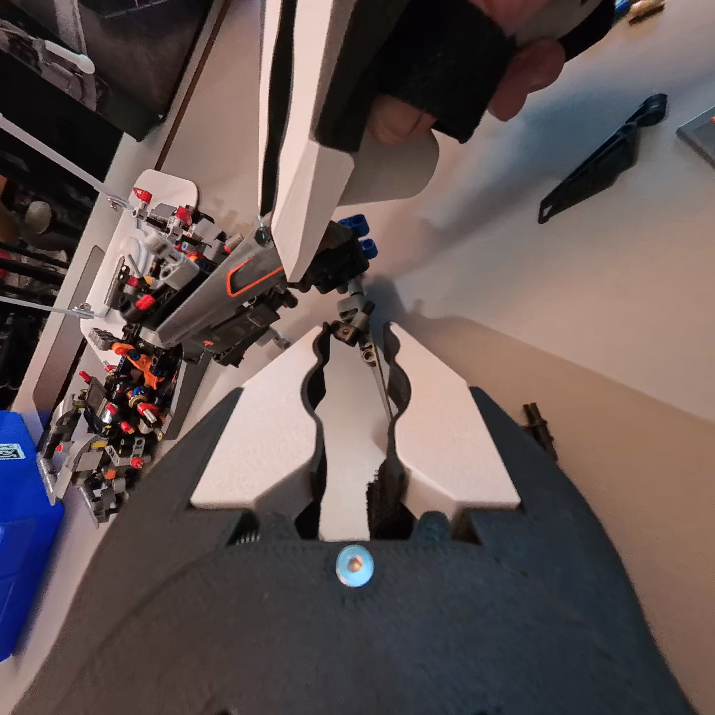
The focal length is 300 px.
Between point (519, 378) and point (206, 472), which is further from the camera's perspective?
point (519, 378)

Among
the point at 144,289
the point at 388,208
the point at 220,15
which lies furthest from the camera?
the point at 220,15

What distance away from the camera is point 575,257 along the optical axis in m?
0.133

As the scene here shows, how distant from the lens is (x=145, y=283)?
0.806ft

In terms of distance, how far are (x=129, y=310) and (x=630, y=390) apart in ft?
0.702

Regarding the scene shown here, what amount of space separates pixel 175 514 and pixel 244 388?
0.040 meters

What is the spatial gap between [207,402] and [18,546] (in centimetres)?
27.1

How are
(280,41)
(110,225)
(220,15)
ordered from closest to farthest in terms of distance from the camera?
(280,41) < (220,15) < (110,225)

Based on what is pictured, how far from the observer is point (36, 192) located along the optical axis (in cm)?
74.0

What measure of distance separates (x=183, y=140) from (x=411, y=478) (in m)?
0.450

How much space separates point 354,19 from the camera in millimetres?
63

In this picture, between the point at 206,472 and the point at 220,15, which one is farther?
the point at 220,15

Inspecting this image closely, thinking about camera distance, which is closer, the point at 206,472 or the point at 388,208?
the point at 206,472

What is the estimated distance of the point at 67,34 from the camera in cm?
30.4

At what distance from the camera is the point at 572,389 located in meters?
0.125

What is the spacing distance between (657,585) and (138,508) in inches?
6.35

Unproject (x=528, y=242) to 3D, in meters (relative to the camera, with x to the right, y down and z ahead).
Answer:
(0.082, -0.055, 0.143)

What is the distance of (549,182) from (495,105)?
0.171ft

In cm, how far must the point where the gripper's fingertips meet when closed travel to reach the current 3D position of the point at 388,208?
8.8

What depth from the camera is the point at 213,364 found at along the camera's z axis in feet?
0.818

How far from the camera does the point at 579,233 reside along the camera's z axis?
5.26 inches

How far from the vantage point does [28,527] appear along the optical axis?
302 mm

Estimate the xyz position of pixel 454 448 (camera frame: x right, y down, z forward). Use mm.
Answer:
(24, 22, 74)

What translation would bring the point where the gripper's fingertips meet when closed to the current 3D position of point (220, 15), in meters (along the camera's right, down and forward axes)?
(-0.163, -0.390, 0.204)

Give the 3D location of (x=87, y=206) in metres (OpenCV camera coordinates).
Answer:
(-0.815, -0.456, 0.905)

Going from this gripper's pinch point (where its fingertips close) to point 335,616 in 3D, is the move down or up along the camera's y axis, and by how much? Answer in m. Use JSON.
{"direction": "down", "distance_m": 0.053}

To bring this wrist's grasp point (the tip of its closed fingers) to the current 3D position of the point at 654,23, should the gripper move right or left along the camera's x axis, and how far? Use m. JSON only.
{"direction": "right", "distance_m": 0.131}
